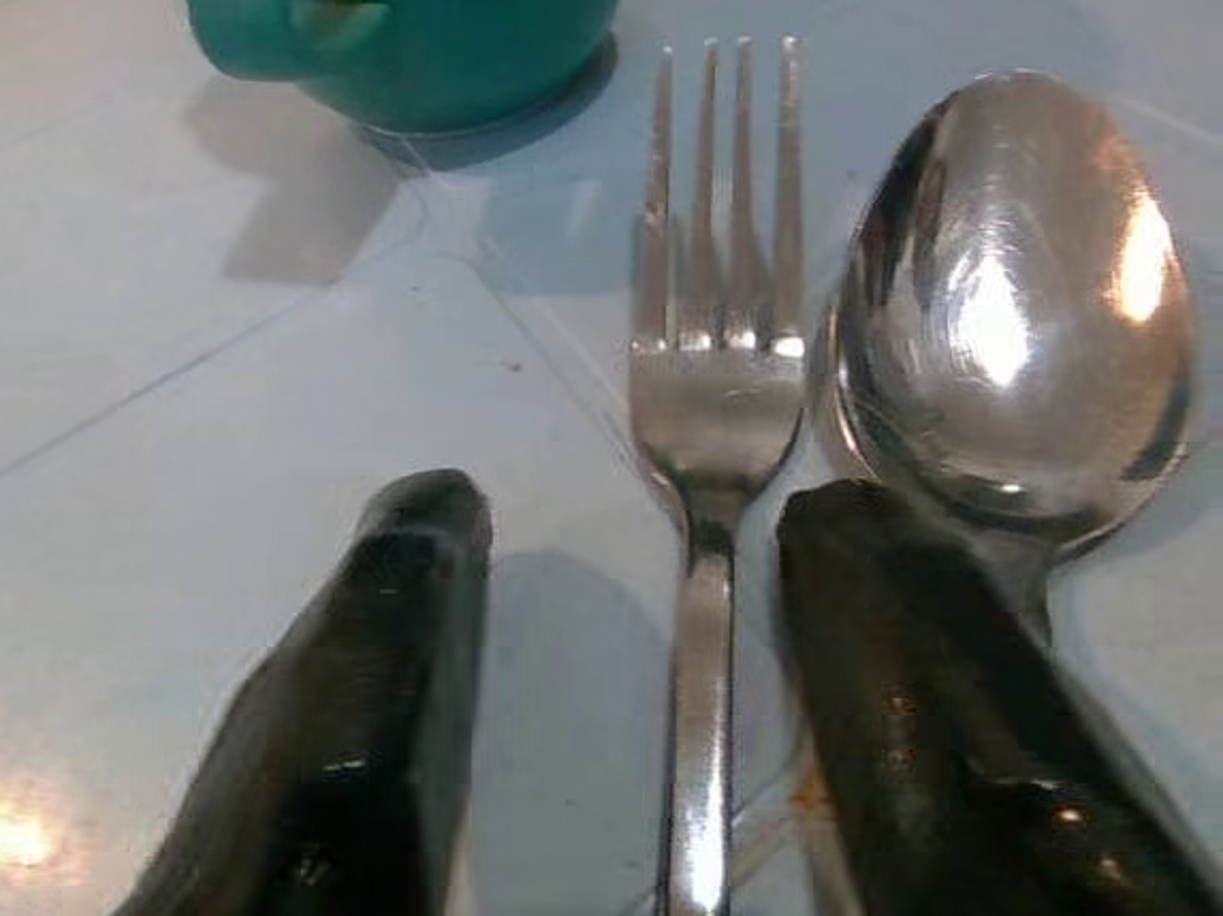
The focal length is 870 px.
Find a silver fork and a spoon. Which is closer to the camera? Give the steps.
Silver fork: pixel (718, 359), depth ≈ 11.8 cm
Spoon: pixel (1012, 336), depth ≈ 9.7 cm
Compare the depths: 9.7 < 11.8
Closer to the camera: spoon
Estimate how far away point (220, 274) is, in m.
0.149
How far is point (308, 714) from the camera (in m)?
0.065
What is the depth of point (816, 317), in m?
0.120
